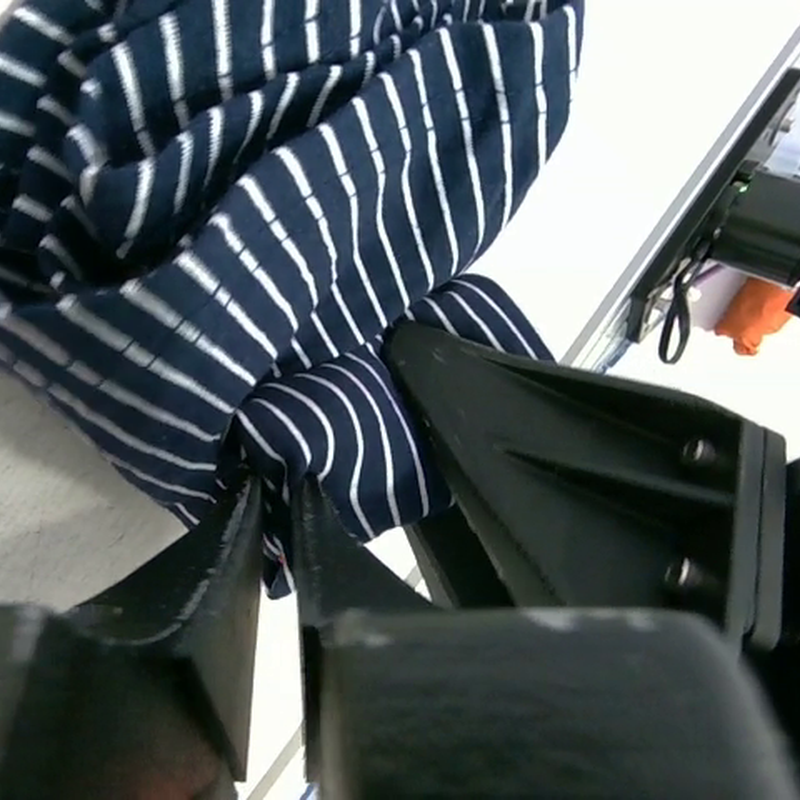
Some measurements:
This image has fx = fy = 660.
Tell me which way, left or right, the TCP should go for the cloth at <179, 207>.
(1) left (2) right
1
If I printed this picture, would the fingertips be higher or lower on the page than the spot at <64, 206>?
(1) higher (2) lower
2
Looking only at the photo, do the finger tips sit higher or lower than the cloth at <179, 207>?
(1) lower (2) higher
1
